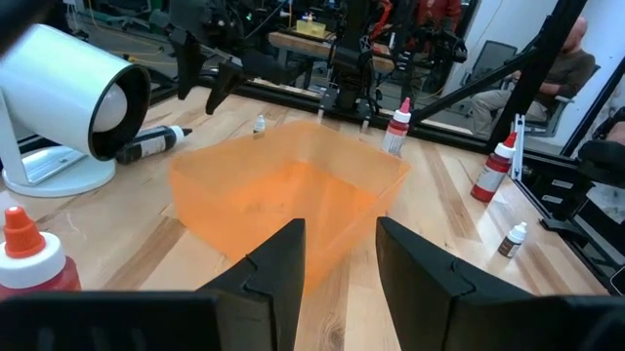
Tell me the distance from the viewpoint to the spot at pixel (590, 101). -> approximately 2.880 meters
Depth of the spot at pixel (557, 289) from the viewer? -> approximately 0.373 meters
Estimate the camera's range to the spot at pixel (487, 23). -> approximately 3.857 meters
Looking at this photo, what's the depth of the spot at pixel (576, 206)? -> approximately 0.774 meters
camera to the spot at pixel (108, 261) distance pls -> approximately 0.279 meters
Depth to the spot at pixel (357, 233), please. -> approximately 0.345 meters
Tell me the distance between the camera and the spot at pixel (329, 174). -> approximately 0.505 meters
